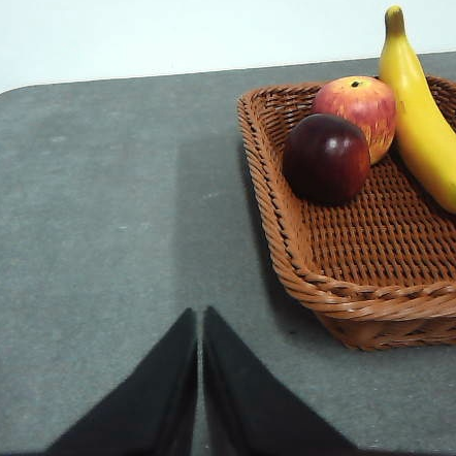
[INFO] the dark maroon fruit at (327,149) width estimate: 0.062 m
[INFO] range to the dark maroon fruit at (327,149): 0.327 m
